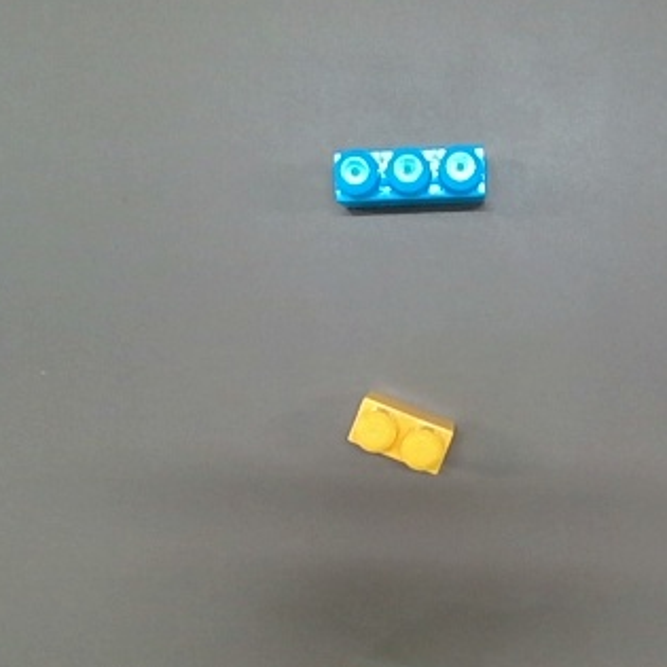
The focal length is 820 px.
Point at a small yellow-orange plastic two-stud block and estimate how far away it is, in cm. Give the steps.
Pixel: (392, 428)
Endpoints: (356, 415), (447, 450)
Span in the image = √((447 − 356)² + (450 − 415)²) = 97 px
Real span ≈ 6.2 cm
Distance = focal length × real span ÷ span in the image = 820 × 6.2 ÷ 97 = 52.4 cm
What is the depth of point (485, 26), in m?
0.537
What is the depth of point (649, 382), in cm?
56.4
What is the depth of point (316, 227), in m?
0.552
